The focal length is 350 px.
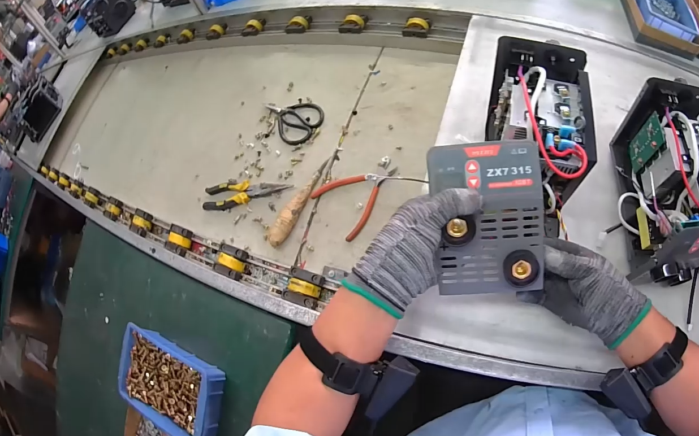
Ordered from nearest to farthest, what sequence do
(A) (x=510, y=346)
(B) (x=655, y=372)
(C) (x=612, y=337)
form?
(B) (x=655, y=372), (C) (x=612, y=337), (A) (x=510, y=346)

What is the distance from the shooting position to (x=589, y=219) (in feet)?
1.287

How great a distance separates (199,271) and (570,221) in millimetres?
561

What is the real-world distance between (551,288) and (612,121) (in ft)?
1.058

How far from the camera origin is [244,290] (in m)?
0.491

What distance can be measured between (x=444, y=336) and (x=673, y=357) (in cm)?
27.4

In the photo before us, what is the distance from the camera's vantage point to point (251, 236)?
2.008ft

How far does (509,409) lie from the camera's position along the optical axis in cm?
35.6

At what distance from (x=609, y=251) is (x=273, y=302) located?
0.469 meters

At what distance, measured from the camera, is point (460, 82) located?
0.528 meters

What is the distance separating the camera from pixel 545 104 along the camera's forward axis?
0.330m

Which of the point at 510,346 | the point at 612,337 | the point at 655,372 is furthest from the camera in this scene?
the point at 510,346

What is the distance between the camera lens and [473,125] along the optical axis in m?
0.502

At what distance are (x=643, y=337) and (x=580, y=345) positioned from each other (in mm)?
114

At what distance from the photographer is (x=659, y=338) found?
0.759 feet

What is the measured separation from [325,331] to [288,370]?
0.059m

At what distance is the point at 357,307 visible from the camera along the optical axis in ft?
1.028

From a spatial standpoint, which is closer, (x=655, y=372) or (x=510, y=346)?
(x=655, y=372)

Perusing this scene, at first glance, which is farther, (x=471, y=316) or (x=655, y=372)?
(x=471, y=316)

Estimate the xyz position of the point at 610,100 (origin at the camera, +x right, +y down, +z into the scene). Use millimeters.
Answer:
(433, -204, 440)

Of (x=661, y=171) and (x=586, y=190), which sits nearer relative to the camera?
(x=661, y=171)

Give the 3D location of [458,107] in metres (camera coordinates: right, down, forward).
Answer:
(0.169, -0.178, 0.515)

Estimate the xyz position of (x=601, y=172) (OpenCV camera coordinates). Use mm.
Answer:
(360, -66, 403)
